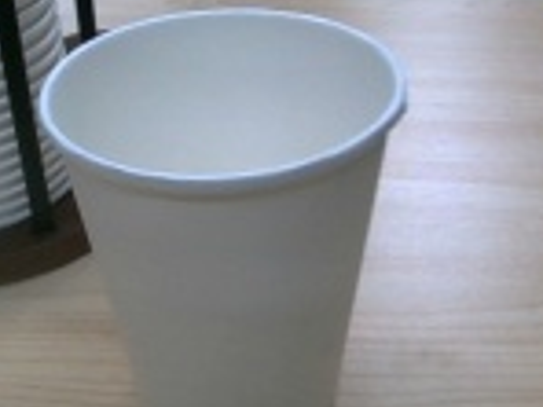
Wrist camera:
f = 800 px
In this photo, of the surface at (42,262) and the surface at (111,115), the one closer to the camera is the surface at (111,115).
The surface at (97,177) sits 0.144 metres from the camera.
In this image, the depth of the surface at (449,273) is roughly 0.253 metres.
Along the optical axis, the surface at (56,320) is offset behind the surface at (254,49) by 0.039 metres.
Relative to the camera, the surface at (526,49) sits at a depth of 0.391 metres.
